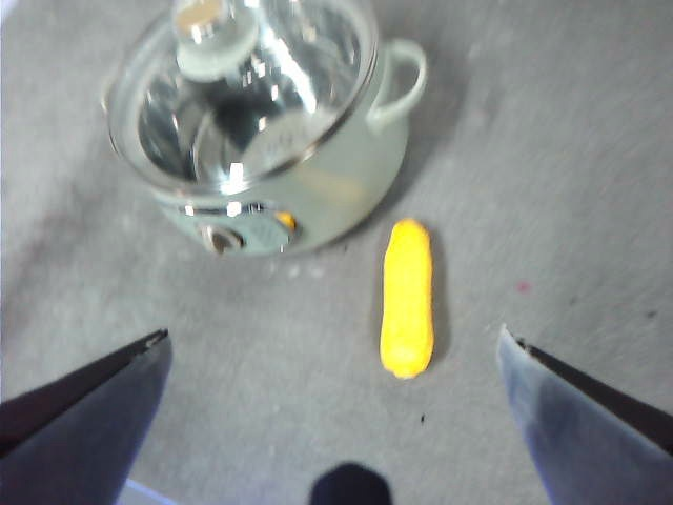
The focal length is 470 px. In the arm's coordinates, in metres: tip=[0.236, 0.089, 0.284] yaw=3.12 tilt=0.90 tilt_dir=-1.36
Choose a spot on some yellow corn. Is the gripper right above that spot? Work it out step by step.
Yellow corn: at (407, 337)
Going straight down, the gripper lands at: (442, 459)
Offset right in the picture ~ -0.016 m
Offset up in the picture ~ 0.081 m
Picture right, in the arm's axes = (cos(yaw), sin(yaw)) = (cos(3.12), sin(3.12)) = (-1.000, 0.022)
Picture up, in the arm's axes = (-sin(yaw), cos(yaw)) = (-0.022, -1.000)
Move = offset right * picture right + offset up * picture up = -0.016 * (-1.000, 0.022) + 0.081 * (-0.022, -1.000) = (0.014, -0.081) m
Target = tip + move = (0.236, 0.089) + (0.014, -0.081) = (0.250, 0.008) m
Length of the move = sqrt(0.014**2 + (-0.081)**2) = 0.082 m
Lined up (within 0.02 m)? 0.082 >= 0.02, so no
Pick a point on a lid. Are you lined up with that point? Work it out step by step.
Lid: at (232, 88)
Going straight down, the gripper lands at: (442, 459)
Offset right in the picture ~ -0.174 m
Offset up in the picture ~ 0.340 m
Picture right, in the arm's axes = (cos(yaw), sin(yaw)) = (cos(3.12), sin(3.12)) = (-1.000, 0.022)
Picture up, in the arm's axes = (-sin(yaw), cos(yaw)) = (-0.022, -1.000)
Move = offset right * picture right + offset up * picture up = -0.174 * (-1.000, 0.022) + 0.340 * (-0.022, -1.000) = (0.167, -0.344) m
Target = tip + move = (0.236, 0.089) + (0.167, -0.344) = (0.403, -0.255) m
Length of the move = sqrt(0.167**2 + (-0.344)**2) = 0.382 m
Lined up (within 0.02 m)? 0.382 >= 0.02, so no
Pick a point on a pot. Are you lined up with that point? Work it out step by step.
Pot: at (258, 113)
Going straight down, the gripper lands at: (442, 459)
Offset right in the picture ~ -0.159 m
Offset up in the picture ~ 0.333 m
Picture right, in the arm's axes = (cos(yaw), sin(yaw)) = (cos(3.12), sin(3.12)) = (-1.000, 0.022)
Picture up, in the arm's axes = (-sin(yaw), cos(yaw)) = (-0.022, -1.000)
Move = offset right * picture right + offset up * picture up = -0.159 * (-1.000, 0.022) + 0.333 * (-0.022, -1.000) = (0.152, -0.336) m
Target = tip + move = (0.236, 0.089) + (0.152, -0.336) = (0.388, -0.247) m
Length of the move = sqrt(0.152**2 + (-0.336)**2) = 0.369 m
Lined up (within 0.02 m)? 0.369 >= 0.02, so no
